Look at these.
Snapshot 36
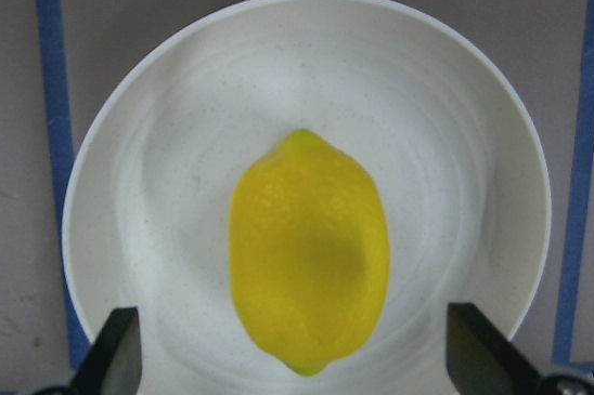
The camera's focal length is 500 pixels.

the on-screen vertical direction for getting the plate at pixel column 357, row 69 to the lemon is down
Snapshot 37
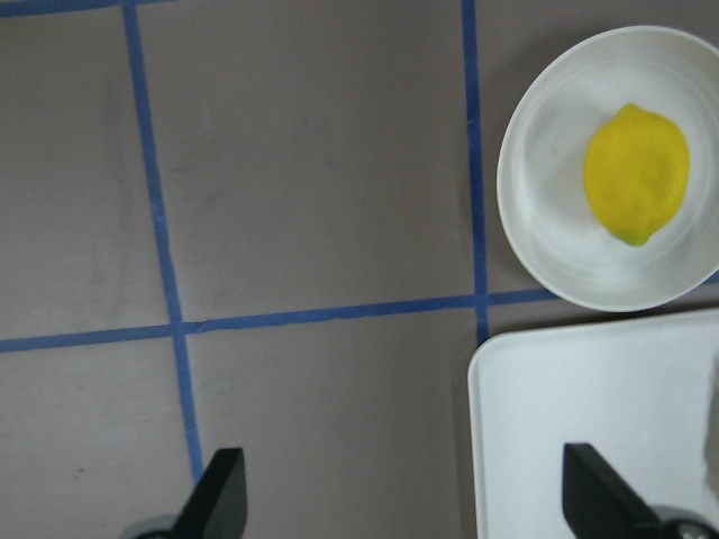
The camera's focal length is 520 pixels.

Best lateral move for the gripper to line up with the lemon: right.
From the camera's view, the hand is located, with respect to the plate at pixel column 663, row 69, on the left.
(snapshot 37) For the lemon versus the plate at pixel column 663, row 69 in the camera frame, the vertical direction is down.
